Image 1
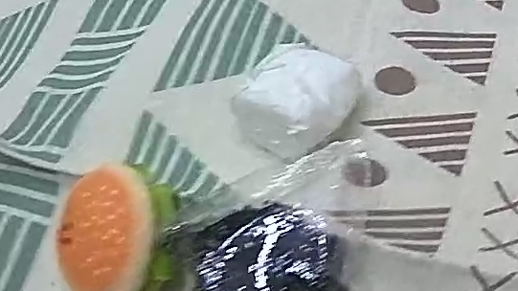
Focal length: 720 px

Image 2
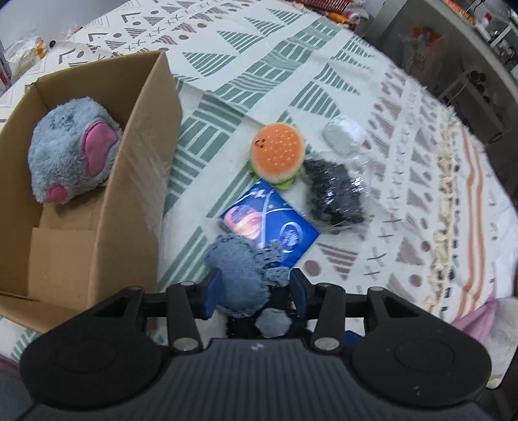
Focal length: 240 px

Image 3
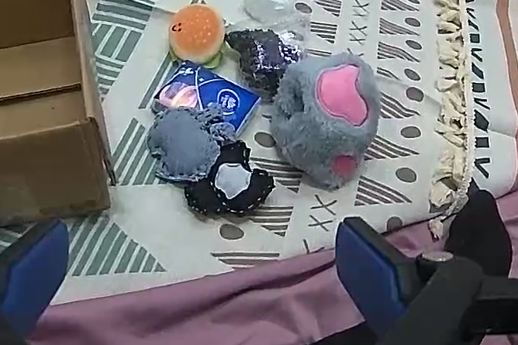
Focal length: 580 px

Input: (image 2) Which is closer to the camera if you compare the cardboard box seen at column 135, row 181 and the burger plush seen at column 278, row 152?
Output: the cardboard box
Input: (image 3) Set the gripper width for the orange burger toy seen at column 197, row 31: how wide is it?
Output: 50 mm
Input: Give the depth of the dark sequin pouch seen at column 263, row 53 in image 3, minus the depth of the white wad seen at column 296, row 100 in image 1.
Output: 213 mm
